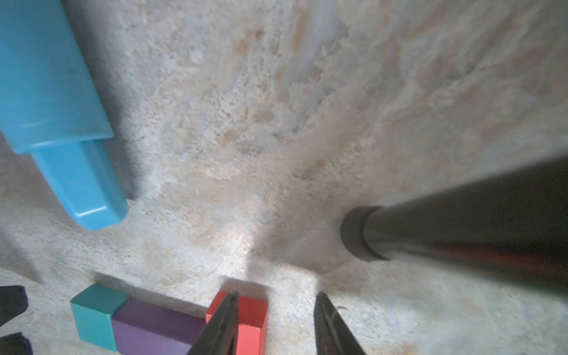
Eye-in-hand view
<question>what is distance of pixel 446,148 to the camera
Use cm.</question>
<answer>around 7.6 cm</answer>
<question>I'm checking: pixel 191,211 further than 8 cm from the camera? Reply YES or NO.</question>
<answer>YES</answer>
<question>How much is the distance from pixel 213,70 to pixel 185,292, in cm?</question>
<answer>around 11.6 cm</answer>
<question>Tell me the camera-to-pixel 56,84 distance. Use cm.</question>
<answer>around 7.4 cm</answer>
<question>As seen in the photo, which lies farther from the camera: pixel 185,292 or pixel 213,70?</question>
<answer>pixel 185,292</answer>
